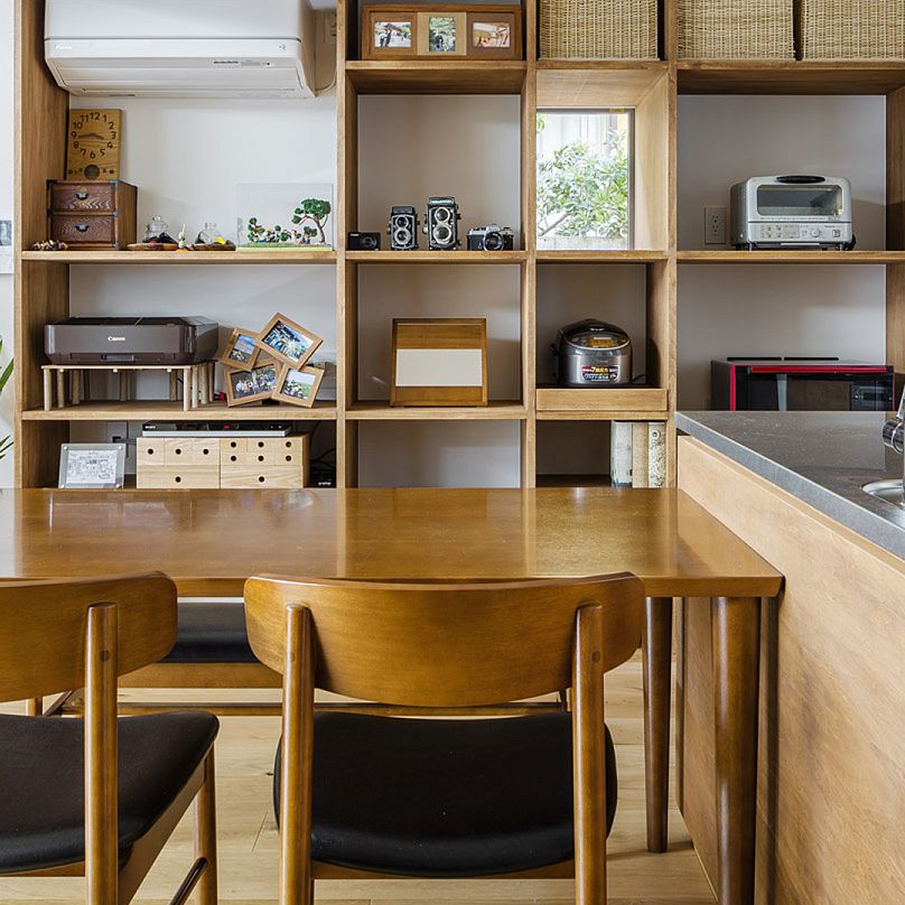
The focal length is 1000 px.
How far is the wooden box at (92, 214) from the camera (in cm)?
345.5
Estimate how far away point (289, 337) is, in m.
3.50
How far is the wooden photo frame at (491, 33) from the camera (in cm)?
327.7
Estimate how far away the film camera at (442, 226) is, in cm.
343.4
